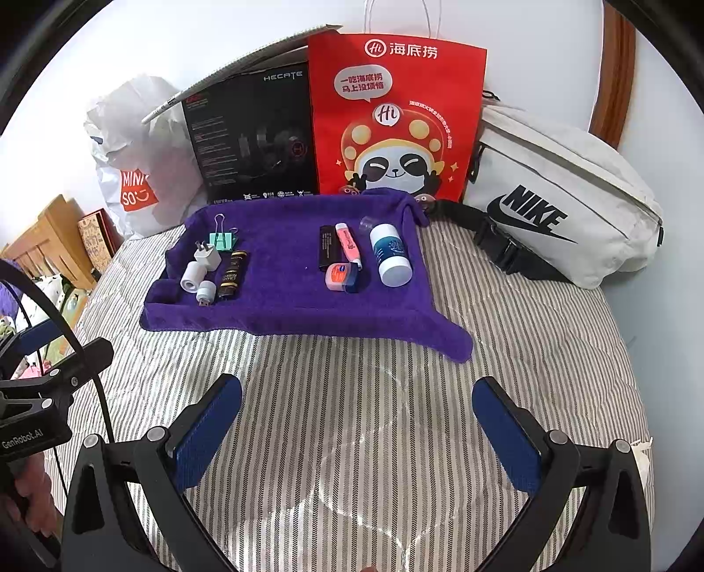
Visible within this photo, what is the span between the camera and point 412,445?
0.665 feet

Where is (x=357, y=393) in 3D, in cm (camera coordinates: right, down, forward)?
(0.0, 8.6, 23.6)

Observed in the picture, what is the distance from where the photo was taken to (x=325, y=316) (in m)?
0.247

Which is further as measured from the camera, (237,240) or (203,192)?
(203,192)

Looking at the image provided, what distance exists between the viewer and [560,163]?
9.56 inches

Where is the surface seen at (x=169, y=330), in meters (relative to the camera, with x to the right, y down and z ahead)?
(-0.233, 0.039, 0.274)

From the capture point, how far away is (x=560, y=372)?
0.764 ft

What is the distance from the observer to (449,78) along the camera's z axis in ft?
0.807

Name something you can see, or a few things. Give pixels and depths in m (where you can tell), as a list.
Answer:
- small clear cap (367, 224)
- white-and-blue bottle (390, 252): 0.292 m

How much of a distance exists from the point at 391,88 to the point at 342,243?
0.221 metres

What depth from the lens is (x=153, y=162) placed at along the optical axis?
0.932ft

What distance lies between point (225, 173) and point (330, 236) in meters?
0.228

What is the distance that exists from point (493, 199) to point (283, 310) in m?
0.327

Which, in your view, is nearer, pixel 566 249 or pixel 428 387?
pixel 428 387

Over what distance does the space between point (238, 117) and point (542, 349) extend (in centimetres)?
50.8

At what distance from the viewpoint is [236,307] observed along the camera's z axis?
0.823ft

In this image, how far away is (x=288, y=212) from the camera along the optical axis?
38.0 cm

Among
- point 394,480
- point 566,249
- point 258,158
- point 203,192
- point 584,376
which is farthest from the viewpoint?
point 203,192
